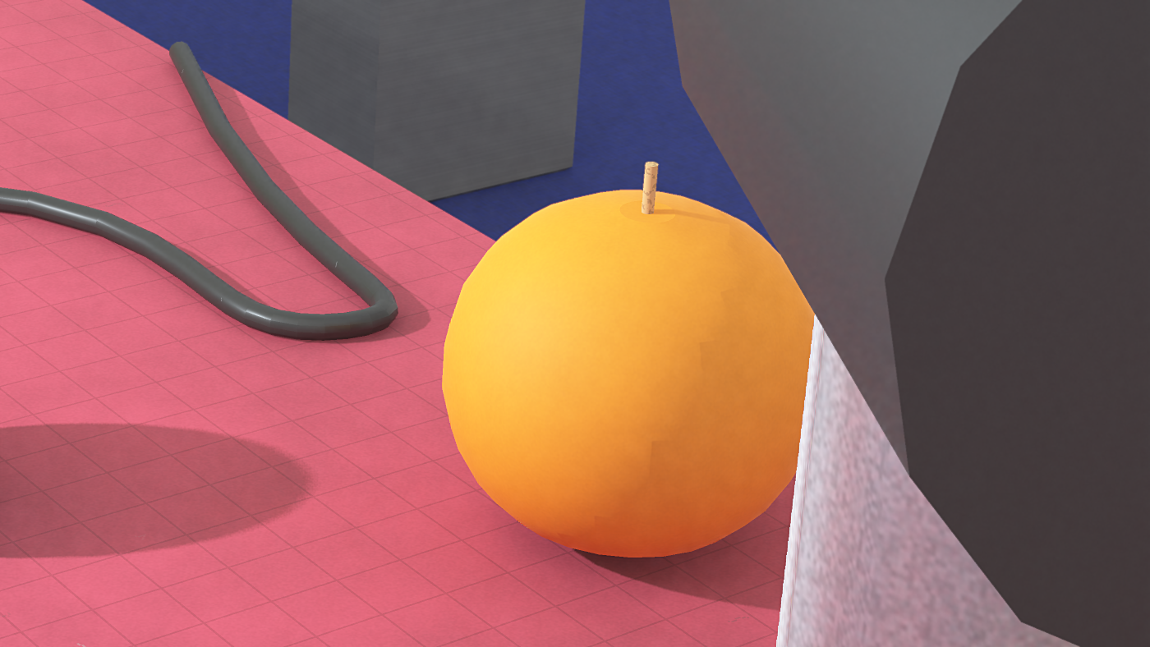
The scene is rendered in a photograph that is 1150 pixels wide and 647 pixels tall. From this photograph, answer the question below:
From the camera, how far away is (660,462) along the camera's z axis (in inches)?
22.74

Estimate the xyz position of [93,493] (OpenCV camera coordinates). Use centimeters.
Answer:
(-10.0, 3.5, 62.4)

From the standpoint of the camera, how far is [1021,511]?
0.31 metres

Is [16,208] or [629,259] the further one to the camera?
[16,208]

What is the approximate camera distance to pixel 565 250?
587 mm

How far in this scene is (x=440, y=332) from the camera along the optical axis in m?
0.70

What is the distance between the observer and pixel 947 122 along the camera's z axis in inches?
11.48

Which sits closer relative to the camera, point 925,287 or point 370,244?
point 925,287

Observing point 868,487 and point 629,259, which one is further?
point 629,259

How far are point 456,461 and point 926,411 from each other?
0.35 metres

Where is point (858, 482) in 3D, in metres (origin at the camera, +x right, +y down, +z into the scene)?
(0.034, 0.019, 0.359)

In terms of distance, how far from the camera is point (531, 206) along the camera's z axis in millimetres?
2473

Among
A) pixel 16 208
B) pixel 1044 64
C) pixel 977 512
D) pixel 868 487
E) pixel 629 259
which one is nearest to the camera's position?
pixel 1044 64

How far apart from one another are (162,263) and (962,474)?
437 millimetres

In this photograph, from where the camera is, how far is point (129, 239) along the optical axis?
2.398 feet

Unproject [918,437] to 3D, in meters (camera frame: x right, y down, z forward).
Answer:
(0.035, 0.012, 0.307)

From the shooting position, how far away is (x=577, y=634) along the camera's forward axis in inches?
23.10

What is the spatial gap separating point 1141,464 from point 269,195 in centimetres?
46.8

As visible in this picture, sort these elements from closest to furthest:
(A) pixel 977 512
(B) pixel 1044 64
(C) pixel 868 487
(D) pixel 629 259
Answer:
(B) pixel 1044 64 → (A) pixel 977 512 → (C) pixel 868 487 → (D) pixel 629 259

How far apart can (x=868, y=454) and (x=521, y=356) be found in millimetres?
229

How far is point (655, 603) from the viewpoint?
0.60 meters

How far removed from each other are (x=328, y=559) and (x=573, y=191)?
1909 mm

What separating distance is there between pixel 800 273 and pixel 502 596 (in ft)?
0.86
